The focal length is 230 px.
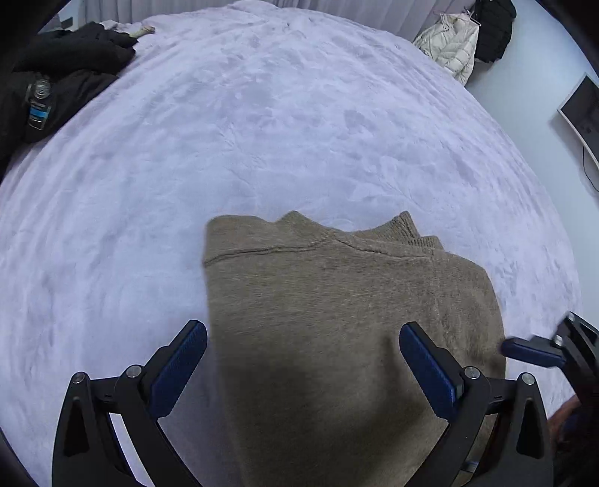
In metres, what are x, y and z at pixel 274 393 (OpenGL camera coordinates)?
(-0.014, -0.068, -0.100)

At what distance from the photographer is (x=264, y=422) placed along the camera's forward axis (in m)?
0.095

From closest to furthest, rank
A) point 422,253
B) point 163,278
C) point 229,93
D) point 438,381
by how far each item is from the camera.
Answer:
point 438,381 → point 163,278 → point 422,253 → point 229,93

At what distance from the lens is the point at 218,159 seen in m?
0.166

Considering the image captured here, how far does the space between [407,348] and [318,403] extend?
5.3 centimetres

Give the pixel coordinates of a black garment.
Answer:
(493, 29)

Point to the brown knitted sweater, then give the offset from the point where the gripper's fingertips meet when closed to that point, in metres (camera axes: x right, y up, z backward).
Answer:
[337, 299], offset (0.020, 0.011, 0.007)

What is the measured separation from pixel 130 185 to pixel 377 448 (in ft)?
0.835

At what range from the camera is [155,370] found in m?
0.063

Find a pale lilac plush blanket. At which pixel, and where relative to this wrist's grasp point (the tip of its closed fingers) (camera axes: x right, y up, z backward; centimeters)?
[261,124], offset (-3.7, 15.9, -6.0)

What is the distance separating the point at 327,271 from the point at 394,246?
0.054 m

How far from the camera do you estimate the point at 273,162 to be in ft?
0.581

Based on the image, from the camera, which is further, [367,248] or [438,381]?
[367,248]

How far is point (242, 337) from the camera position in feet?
0.353

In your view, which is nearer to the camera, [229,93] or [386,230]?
[386,230]

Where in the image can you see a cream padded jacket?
[453,41]

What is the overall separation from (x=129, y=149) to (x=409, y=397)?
0.954ft

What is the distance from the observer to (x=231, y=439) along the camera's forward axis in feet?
0.301

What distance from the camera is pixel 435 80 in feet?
1.327

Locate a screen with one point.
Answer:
(580, 109)

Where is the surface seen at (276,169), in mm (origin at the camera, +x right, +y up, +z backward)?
(-20, 69, -175)

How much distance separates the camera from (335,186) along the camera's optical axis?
182 millimetres
